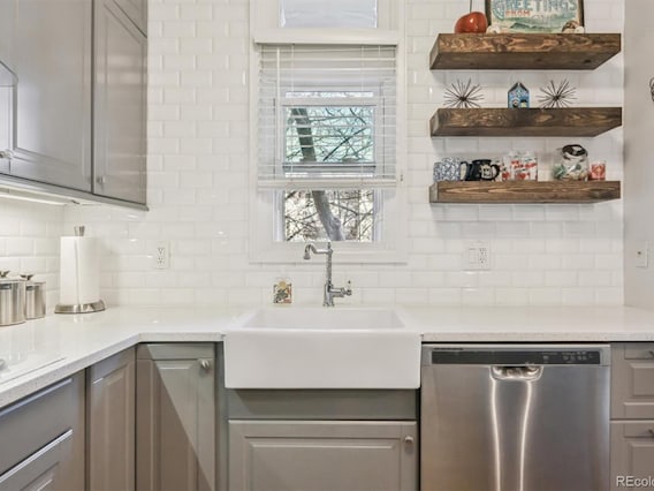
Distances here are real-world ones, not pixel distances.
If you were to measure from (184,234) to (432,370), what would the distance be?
1343mm

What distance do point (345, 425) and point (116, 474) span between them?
75 centimetres

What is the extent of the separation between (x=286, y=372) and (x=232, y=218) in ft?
3.12

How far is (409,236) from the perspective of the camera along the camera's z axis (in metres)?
2.23

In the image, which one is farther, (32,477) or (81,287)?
(81,287)

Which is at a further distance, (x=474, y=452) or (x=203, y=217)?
(x=203, y=217)

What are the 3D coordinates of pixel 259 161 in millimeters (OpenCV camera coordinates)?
(-330, -409, 2204)

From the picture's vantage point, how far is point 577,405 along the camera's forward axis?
156cm

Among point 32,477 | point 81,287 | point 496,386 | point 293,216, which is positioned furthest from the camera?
point 293,216

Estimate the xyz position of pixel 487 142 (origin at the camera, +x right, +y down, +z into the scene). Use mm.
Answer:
(791, -508, 2229)

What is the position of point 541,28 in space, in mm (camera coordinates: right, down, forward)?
(1037, -1048, 2189)

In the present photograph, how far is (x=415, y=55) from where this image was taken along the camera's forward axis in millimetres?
2218

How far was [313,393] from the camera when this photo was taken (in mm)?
1569

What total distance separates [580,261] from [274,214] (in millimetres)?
1530

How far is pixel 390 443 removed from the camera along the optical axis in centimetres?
157

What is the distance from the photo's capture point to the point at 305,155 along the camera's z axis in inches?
88.2

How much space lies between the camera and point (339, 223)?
7.56ft

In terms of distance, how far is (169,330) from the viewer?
1590mm

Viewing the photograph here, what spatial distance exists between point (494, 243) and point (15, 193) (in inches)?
80.1

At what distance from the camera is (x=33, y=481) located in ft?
3.30

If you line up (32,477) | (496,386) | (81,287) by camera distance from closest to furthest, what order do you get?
(32,477), (496,386), (81,287)

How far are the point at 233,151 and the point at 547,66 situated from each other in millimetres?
1569

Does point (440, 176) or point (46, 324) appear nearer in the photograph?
point (46, 324)
